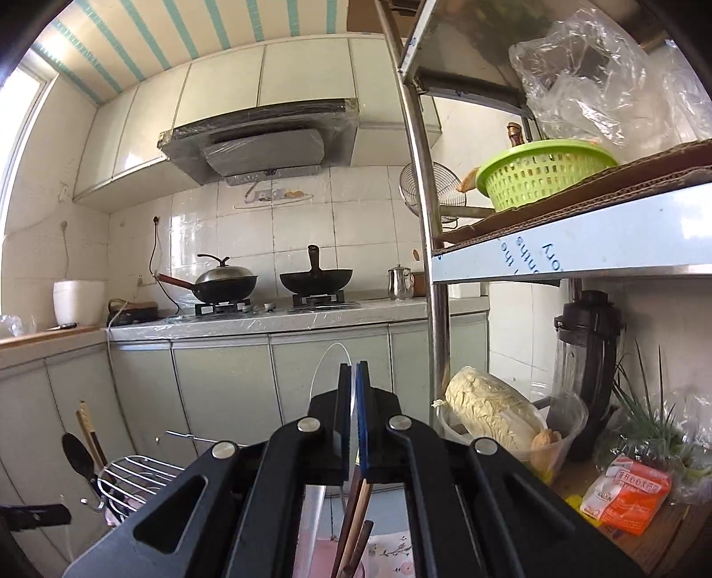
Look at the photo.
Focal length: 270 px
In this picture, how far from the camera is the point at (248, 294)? about 116.9 cm
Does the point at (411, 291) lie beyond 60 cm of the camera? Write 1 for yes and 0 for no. 1
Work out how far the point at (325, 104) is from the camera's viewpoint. about 87.5 cm
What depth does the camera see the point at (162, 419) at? about 82.9 cm
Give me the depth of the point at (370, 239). about 144.2 cm
